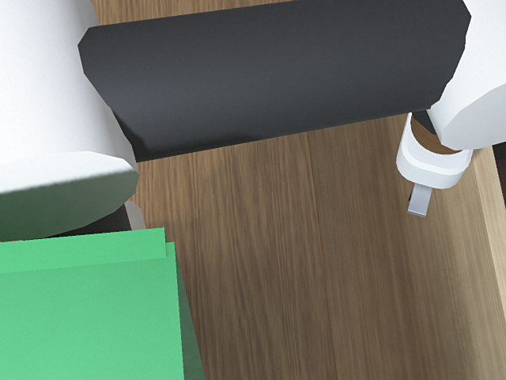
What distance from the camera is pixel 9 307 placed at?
28.9 cm

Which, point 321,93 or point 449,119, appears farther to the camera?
point 449,119

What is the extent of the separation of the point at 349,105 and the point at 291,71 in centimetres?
4.3

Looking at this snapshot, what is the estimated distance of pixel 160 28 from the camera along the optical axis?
0.383m

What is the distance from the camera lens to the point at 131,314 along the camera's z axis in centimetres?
28.9

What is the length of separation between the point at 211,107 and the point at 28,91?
90 mm

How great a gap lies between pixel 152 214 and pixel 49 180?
0.461 metres

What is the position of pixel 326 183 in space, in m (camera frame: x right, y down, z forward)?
(0.150, -0.014, 1.555)

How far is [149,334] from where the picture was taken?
0.287 metres

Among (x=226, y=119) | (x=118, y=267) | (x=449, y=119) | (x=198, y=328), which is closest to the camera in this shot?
(x=118, y=267)

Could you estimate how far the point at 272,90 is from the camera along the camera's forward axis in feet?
1.280

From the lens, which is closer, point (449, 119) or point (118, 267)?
point (118, 267)

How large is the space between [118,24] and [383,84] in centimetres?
14.3

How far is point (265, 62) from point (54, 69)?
0.341 ft

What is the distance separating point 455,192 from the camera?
2.384ft

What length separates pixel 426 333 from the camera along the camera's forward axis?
2.831 feet

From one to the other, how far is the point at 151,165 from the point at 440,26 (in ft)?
1.549

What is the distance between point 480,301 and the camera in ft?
2.221

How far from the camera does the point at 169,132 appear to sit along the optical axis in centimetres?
38.2

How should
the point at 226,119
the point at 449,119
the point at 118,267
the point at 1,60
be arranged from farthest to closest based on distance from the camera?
the point at 449,119 → the point at 226,119 → the point at 1,60 → the point at 118,267

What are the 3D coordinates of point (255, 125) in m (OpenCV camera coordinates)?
(0.001, -0.034, 0.400)

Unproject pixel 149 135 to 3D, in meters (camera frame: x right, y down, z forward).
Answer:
(-0.051, -0.027, 0.379)
